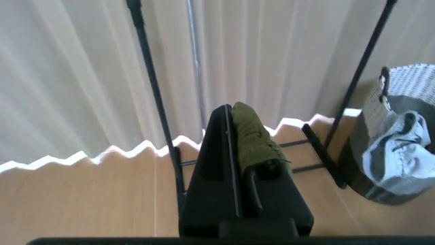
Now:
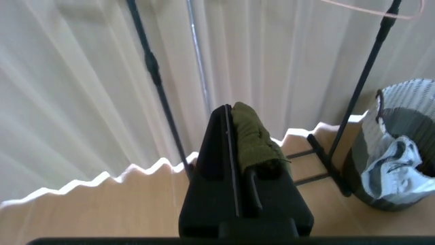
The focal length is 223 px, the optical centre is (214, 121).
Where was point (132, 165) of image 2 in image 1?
[112, 146]
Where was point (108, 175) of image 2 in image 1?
[84, 155]
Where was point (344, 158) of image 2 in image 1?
[340, 148]
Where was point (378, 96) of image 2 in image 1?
[382, 76]
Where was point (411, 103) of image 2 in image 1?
[413, 92]
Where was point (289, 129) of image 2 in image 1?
[283, 119]
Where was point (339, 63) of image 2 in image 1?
[340, 44]
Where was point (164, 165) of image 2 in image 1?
[147, 148]
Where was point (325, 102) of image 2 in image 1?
[323, 89]
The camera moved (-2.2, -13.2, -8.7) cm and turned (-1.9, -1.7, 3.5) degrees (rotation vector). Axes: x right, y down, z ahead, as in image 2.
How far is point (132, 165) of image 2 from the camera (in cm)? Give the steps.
Match in image 1: (112, 146)
Lens distortion: small
Corrected for the turn = (112, 146) rotated by (1.9, 1.7, -3.5) degrees = (122, 144)
Disparity in y = 144 - 165 = -21 px
Pixels from centre = 144 - 121 = 23 px
Depth = (focal length * move down - pixels from centre * move ahead) / disparity = (223 * (-13.2) - 23 * (-8.7)) / (-21) = (-2943.6 - (-200.1)) / (-21) = -2743.5 / (-21) = 130.6 cm
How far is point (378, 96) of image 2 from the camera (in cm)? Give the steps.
Match in image 1: (382, 76)
Lens distortion: small
Corrected for the turn = (382, 76) rotated by (1.9, 1.7, -3.5) degrees = (391, 56)
Disparity in y = 56 - 96 = -40 px
Pixels from centre = 56 - 121 = -65 px
Depth = (focal length * move down - pixels from centre * move ahead) / disparity = (223 * (-13.2) - (-65) * (-8.7)) / (-40) = (-2943.6 - 565.5) / (-40) = -3509.1 / (-40) = 87.7 cm
